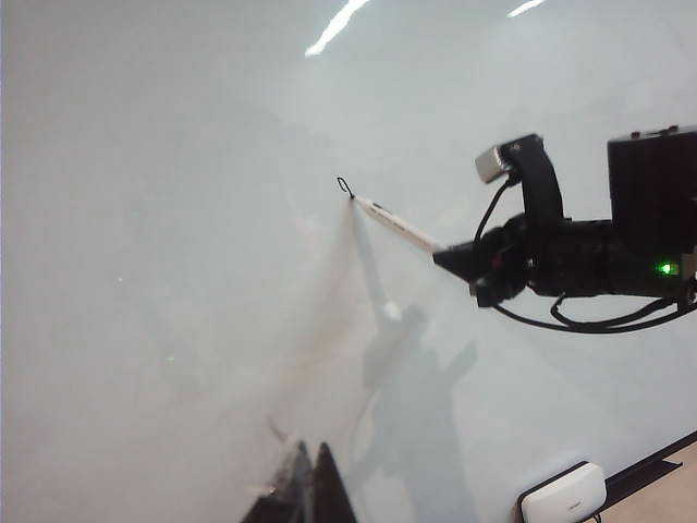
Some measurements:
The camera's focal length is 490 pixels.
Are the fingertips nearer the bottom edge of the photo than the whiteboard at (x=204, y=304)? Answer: Yes.
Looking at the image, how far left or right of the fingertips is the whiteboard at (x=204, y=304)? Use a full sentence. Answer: Taken left-right from the claw, the whiteboard is located 14.8 centimetres left.
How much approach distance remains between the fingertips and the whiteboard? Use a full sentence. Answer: The along-axis distance from the fingertips to the whiteboard works out to 34.8 centimetres.
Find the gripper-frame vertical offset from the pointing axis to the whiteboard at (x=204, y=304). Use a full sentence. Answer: The up/down offset of the whiteboard at (x=204, y=304) from the tool axis, in the end effector's frame, is 19.8 centimetres down.
